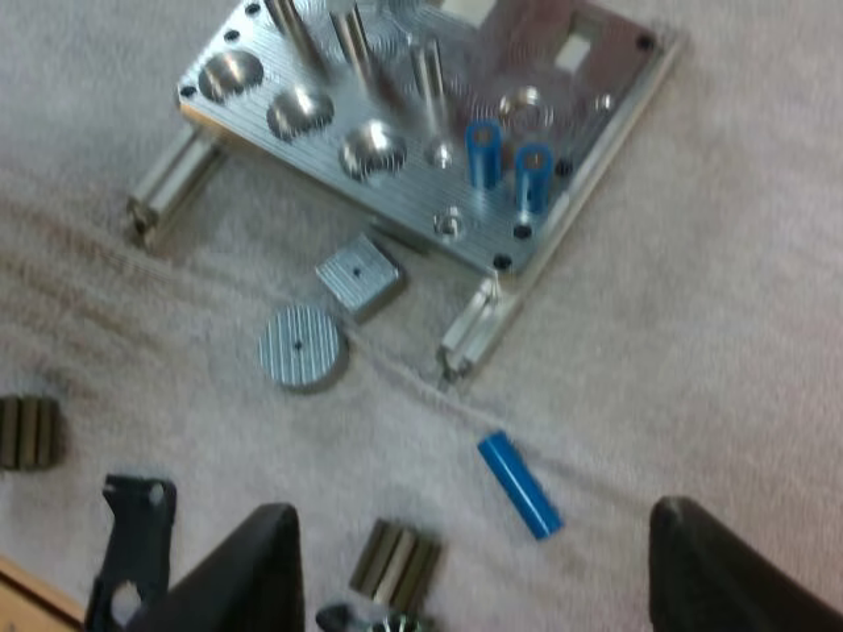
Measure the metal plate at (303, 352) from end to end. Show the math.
Real size ≈ 5.3 cm
Endpoints: (279, 312), (322, 387)
Apparent size = √((322 - 279)² + (387 - 312)²) = 86 px
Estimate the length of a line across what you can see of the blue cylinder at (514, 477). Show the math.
Real size ≈ 6.3 cm
Endpoints: (488, 438), (552, 533)
Apparent size = √((552 - 488)² + (533 - 438)²) = 115 px
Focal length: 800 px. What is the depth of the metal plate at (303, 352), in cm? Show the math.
Depth = focal length × real size / apparent size = 800 × 5.3 / 86 = 49.3 cm
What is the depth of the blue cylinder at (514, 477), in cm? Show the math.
Depth = focal length × real size / apparent size = 800 × 6.3 / 115 = 43.8 cm
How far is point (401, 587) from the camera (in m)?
0.423
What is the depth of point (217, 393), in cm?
49.8
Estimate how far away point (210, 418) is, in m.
0.494
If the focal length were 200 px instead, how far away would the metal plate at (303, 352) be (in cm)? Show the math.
Depth = focal length × real size / apparent size = 200 × 5.3 / 86 = 12.3 cm
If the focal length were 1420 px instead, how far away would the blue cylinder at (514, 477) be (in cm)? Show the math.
Depth = focal length × real size / apparent size = 1420 × 6.3 / 115 = 77.8 cm
